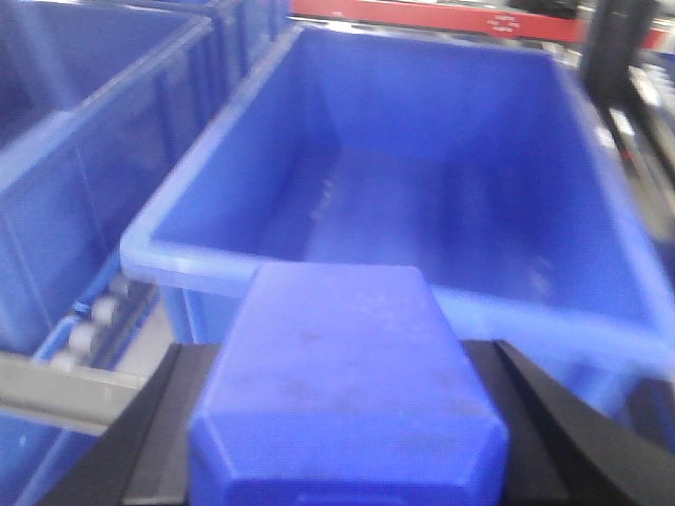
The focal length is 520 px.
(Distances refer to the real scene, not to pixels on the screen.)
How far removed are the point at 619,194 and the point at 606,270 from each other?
2.47 inches

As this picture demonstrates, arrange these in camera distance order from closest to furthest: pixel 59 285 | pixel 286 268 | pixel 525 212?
pixel 286 268, pixel 59 285, pixel 525 212

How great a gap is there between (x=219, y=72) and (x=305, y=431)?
72.2 centimetres

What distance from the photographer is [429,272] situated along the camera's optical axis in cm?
55.9

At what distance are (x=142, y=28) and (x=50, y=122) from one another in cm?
19.8

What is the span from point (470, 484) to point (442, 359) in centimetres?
2.2

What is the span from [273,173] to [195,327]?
0.913 feet

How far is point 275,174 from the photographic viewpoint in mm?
617

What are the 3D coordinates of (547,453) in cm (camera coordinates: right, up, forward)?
(3.1, -3.2, 7.8)

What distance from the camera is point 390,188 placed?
675 mm

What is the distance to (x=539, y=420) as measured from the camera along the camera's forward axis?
0.083 metres

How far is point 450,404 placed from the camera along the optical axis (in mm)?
70

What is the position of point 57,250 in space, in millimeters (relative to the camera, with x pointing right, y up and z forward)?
(-249, -13, 465)

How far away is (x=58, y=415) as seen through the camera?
446 millimetres

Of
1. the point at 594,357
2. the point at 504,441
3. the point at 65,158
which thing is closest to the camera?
the point at 504,441

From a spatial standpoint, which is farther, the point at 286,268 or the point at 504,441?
the point at 286,268

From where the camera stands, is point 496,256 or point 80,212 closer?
point 80,212

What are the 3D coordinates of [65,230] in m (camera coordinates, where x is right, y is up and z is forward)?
(-0.244, 0.005, 0.470)

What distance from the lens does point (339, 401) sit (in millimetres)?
70

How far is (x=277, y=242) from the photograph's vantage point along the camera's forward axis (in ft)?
1.930

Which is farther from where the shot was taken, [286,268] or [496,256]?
[496,256]

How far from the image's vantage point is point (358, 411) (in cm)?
6.8
